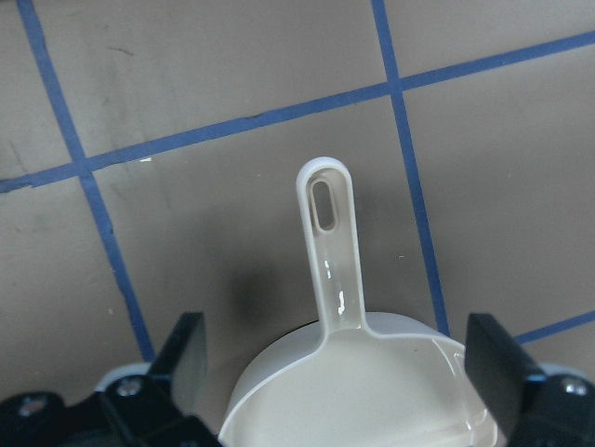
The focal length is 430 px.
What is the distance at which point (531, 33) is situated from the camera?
34.4 cm

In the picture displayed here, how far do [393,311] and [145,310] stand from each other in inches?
7.69

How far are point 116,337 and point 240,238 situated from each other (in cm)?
11.8

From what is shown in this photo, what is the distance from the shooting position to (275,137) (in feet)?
1.06

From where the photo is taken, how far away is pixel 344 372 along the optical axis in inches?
13.74

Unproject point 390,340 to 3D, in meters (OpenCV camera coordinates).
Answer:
(0.072, 0.096, 0.351)

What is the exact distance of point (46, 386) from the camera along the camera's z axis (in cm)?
31.9

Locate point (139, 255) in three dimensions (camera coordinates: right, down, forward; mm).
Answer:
(-119, 25, 317)

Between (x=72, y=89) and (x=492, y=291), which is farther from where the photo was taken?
(x=492, y=291)

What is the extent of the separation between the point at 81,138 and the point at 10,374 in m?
0.18

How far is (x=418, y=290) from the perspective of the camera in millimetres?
355

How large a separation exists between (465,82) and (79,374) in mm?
372

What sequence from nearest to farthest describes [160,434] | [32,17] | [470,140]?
[160,434] < [32,17] < [470,140]

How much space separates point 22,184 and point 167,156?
10.1 centimetres

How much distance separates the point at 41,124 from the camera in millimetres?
299

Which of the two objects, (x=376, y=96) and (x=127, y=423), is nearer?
(x=127, y=423)

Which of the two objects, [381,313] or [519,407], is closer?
[519,407]

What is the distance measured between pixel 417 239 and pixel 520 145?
0.12 metres

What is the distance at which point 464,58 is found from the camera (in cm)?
33.8

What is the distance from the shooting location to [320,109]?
1.062 ft

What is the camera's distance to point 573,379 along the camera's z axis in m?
0.10

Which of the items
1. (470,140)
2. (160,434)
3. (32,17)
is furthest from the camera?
(470,140)

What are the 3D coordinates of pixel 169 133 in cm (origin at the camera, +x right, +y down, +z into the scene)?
(-9.5, -6.4, 31.1)
